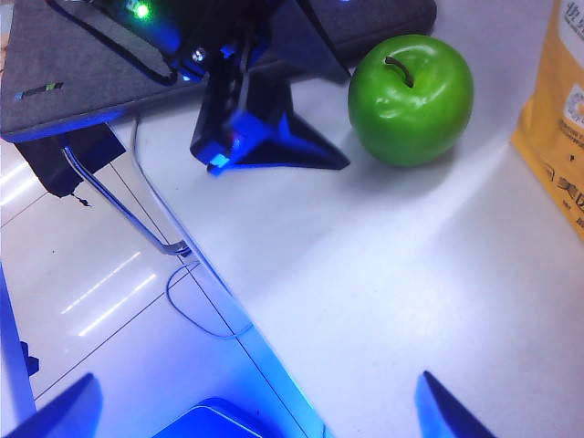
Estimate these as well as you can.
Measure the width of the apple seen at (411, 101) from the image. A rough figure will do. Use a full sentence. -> Measured across, the apple seen at (411, 101) comes to 3 in.
